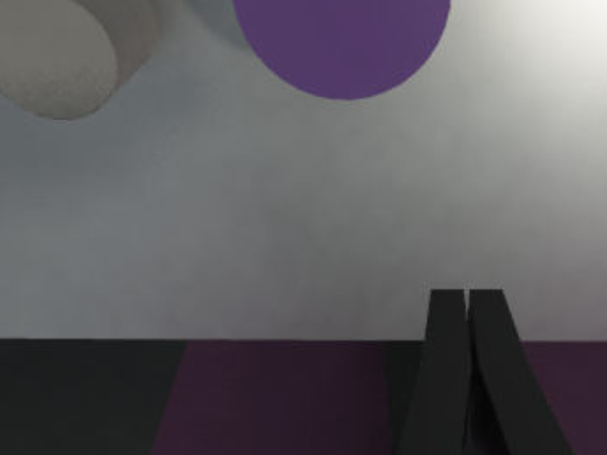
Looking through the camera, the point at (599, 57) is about 22.0 centimetres away.
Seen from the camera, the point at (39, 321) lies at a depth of 29.2 centimetres.
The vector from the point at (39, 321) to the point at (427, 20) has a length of 20.8 centimetres.
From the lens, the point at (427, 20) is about 17.6 centimetres away.
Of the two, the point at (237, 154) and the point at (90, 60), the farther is the point at (237, 154).
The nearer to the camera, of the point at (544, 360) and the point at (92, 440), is the point at (544, 360).
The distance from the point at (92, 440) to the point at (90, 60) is 161.2 centimetres.
